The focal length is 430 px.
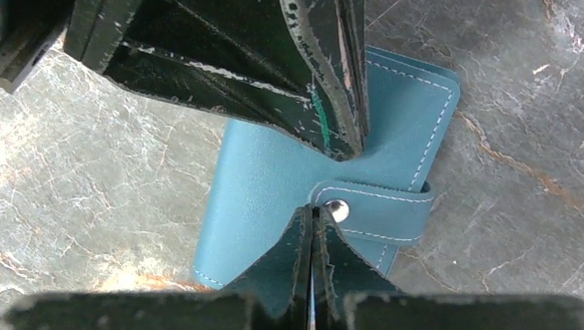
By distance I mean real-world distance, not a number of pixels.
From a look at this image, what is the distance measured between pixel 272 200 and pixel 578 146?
4.56 inches

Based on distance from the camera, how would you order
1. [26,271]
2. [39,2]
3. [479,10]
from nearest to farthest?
[39,2]
[479,10]
[26,271]

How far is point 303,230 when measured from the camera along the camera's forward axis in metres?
0.118

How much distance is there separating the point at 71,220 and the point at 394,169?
5.71 inches

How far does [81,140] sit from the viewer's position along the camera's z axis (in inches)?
7.33

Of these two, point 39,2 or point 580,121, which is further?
point 580,121

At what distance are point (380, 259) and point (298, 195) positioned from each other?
39 millimetres

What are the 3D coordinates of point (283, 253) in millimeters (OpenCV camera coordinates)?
(-2, 21, 100)

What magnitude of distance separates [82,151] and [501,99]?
17.0 centimetres

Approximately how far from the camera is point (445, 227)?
0.561 ft

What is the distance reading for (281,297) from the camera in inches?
2.90

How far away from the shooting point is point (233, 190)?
0.533ft

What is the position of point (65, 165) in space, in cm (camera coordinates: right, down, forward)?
(-9.7, 0.0, 19.1)

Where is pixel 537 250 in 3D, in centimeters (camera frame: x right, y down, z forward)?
(9.9, 3.5, 16.8)

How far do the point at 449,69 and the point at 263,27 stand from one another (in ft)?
0.282

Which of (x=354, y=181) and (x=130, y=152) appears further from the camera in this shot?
(x=130, y=152)

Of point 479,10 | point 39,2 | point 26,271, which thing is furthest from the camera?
point 26,271

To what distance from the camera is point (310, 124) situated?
128 millimetres

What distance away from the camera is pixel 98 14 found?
8.7cm

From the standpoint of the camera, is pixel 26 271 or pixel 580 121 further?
pixel 26 271

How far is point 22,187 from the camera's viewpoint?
0.197 m

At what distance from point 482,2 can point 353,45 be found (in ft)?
0.233

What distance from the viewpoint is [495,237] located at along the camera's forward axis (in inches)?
6.64
